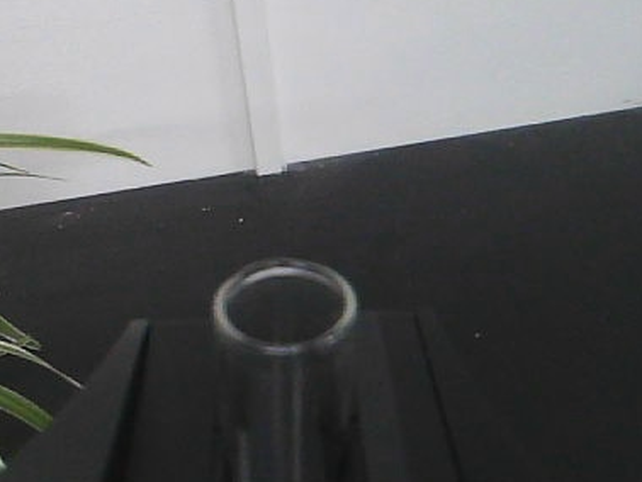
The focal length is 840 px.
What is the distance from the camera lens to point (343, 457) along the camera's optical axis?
0.305 ft

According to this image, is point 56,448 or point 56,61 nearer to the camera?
point 56,448

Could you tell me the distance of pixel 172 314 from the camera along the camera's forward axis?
0.638 metres

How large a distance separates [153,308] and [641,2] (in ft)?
1.728

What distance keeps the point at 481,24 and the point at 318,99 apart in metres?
0.165

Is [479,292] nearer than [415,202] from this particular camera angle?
Yes

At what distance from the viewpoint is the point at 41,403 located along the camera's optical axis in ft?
1.883

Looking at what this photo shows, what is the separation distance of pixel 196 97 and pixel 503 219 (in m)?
0.294

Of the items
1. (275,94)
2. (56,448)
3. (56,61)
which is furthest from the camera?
(275,94)

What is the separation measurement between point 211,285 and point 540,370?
254 millimetres

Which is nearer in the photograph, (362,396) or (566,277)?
(362,396)

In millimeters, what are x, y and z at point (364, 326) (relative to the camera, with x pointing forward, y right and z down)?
(110, 6, 11)

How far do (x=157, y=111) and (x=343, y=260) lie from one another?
23.3 cm

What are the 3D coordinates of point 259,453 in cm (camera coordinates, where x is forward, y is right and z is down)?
(9.3, -0.7, 2.3)

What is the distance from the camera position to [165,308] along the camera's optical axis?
0.646 m

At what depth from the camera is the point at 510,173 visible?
765 mm

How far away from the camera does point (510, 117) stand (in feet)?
2.733

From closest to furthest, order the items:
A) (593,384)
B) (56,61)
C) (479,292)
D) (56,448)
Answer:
(56,448), (593,384), (479,292), (56,61)

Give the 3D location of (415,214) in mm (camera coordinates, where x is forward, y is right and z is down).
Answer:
(724, 81, -23)

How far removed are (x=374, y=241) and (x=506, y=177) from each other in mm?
152

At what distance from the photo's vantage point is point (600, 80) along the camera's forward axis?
828 mm

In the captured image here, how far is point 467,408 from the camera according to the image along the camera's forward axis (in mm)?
95

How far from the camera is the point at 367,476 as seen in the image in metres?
0.086
